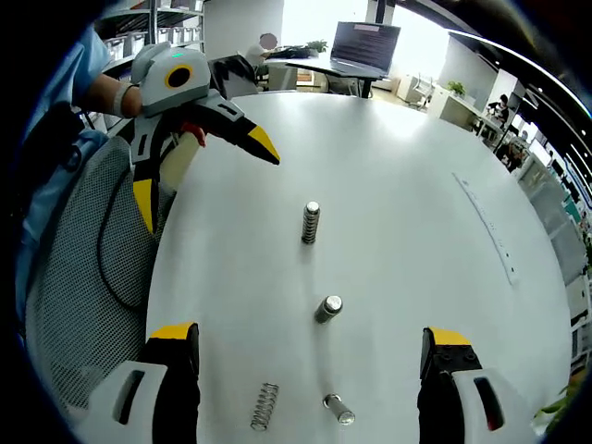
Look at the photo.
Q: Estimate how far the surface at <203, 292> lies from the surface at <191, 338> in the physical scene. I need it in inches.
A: Approximately 4.6 inches.
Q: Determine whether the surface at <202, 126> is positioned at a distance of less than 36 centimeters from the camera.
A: Yes.
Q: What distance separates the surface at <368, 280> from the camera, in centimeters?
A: Approximately 20.6 centimeters.
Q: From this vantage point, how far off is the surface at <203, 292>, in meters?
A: Approximately 0.185 meters.
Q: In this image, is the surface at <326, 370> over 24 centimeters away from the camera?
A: No.
